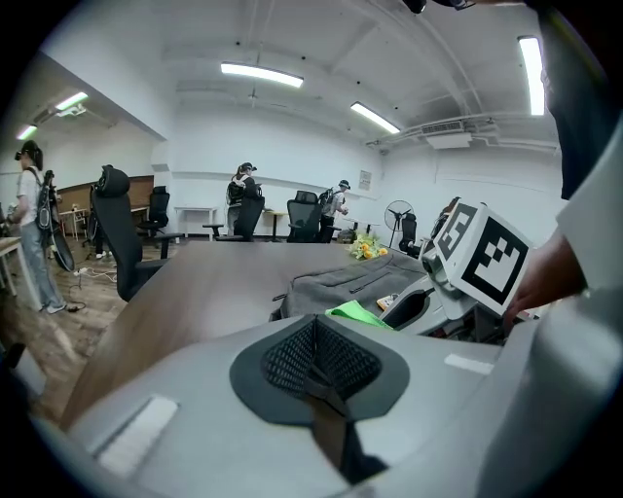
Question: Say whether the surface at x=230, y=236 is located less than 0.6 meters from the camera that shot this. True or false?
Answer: false

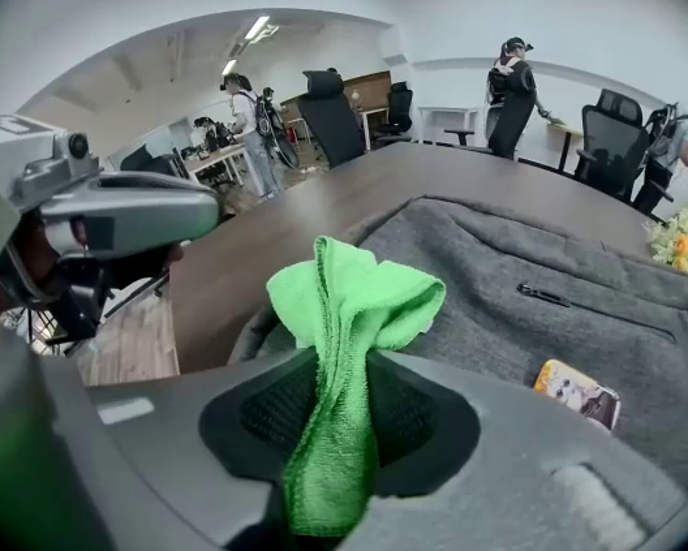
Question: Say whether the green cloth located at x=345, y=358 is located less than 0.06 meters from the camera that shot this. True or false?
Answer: false

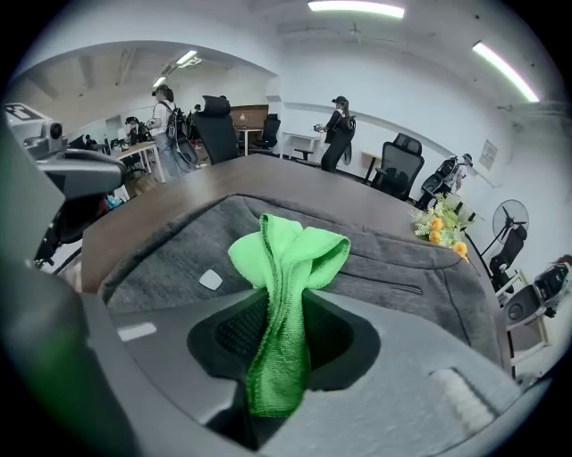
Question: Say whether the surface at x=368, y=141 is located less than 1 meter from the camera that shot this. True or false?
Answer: false

